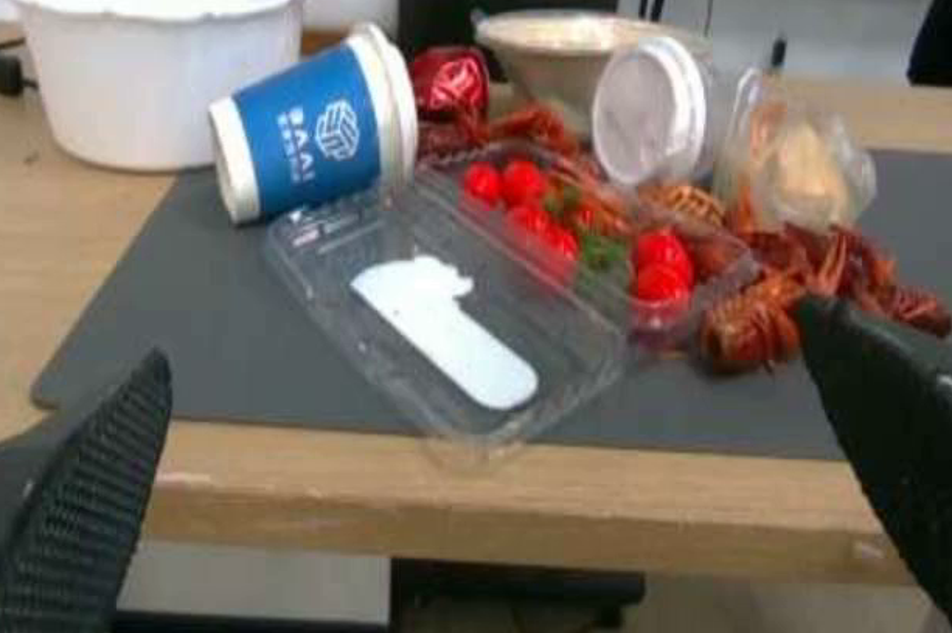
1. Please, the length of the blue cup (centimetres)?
Measured end to end, the blue cup is approximately 12.0 cm.
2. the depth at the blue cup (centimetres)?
The camera depth at the blue cup is 44.6 cm.
